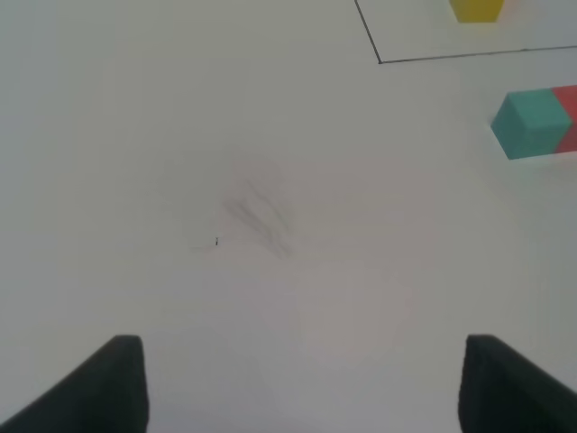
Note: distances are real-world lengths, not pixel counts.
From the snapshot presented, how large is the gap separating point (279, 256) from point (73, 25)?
32.4cm

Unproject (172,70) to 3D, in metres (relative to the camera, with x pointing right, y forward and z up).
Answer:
(-0.112, 0.508, 0.138)

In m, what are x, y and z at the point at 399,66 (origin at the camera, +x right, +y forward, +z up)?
(0.103, 0.533, 0.149)

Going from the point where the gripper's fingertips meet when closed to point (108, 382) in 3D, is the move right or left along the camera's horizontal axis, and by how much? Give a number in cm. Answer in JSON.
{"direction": "left", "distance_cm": 3.6}

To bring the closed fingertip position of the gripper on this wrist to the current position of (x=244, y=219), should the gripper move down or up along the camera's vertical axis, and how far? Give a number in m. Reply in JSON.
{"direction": "up", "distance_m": 0.030}

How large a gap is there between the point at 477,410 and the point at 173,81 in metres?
0.452

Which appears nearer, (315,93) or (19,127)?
(19,127)

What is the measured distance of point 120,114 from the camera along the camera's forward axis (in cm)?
47.3

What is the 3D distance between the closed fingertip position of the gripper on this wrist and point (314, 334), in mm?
251

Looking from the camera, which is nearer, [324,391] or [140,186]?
[324,391]

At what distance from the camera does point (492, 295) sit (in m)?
0.396

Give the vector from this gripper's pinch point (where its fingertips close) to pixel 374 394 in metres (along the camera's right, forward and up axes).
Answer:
(0.048, 0.226, -0.081)

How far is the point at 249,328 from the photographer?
1.213 ft

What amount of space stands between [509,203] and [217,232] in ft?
0.772

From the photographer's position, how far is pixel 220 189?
17.09 inches

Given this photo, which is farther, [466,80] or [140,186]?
[466,80]

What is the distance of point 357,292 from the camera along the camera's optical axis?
0.390 metres

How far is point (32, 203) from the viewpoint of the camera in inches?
16.34

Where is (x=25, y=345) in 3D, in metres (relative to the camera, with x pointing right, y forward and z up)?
(-0.171, 0.353, -0.080)

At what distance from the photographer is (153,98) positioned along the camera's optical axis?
48.6cm

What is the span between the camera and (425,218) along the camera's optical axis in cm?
43.1

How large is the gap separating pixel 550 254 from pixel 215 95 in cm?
30.8

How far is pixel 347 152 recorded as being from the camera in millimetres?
466

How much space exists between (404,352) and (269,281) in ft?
0.342

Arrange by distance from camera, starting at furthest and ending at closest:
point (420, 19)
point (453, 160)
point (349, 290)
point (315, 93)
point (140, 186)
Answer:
point (420, 19) > point (315, 93) > point (453, 160) > point (140, 186) > point (349, 290)

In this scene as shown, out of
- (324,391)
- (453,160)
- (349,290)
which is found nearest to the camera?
(324,391)

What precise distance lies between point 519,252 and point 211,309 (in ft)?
0.772
